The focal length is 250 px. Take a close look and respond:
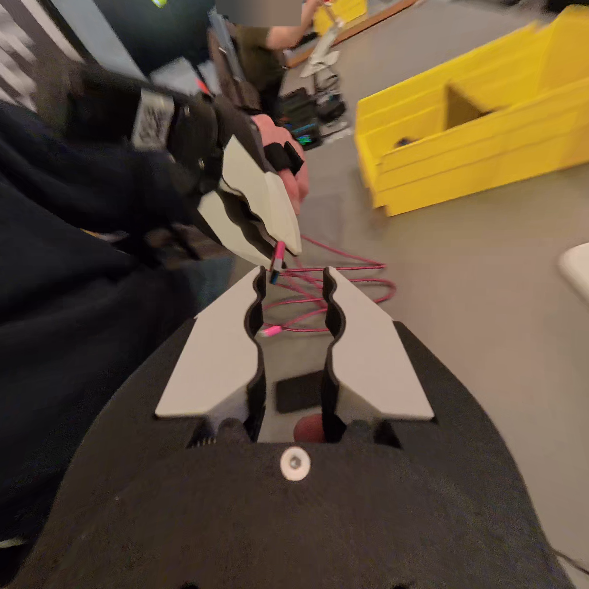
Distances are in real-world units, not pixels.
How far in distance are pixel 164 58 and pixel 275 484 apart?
429.2cm

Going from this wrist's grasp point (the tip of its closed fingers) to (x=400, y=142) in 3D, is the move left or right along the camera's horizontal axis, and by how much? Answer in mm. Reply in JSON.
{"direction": "right", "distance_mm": 189}

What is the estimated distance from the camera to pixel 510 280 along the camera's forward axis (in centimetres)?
25.5

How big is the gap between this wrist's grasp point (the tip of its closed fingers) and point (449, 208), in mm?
304

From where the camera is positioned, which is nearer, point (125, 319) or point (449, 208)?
point (125, 319)

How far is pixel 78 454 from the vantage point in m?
0.055

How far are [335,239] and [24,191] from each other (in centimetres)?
39.1

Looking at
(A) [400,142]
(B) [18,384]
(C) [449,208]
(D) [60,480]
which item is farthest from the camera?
(A) [400,142]

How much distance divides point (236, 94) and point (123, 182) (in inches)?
73.63

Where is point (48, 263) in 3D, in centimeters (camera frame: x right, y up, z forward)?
(-25.9, 3.2, 26.0)

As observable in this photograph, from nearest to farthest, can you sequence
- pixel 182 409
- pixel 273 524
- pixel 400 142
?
pixel 273 524 < pixel 182 409 < pixel 400 142

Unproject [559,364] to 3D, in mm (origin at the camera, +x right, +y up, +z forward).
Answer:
(216, -57, 201)

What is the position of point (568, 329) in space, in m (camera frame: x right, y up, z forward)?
(0.236, -0.030, 0.213)

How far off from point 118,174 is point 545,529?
55.8 cm

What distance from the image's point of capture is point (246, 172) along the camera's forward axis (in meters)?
0.168

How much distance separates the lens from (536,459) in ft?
0.574

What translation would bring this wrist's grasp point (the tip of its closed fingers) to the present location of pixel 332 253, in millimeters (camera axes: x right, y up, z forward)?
(56, 46, 219)

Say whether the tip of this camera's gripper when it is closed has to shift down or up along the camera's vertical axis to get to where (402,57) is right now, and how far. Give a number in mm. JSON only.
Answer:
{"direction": "up", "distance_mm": 768}

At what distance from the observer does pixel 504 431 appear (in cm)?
18.9

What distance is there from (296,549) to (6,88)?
0.835 metres

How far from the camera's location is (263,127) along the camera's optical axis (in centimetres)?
20.5

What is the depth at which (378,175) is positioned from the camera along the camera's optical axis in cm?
31.5

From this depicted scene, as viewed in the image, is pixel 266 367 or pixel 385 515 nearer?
pixel 385 515

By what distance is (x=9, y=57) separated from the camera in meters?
0.476

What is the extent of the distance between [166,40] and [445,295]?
4.142 metres

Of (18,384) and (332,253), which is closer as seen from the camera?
(18,384)

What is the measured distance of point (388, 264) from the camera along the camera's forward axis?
32.2 centimetres
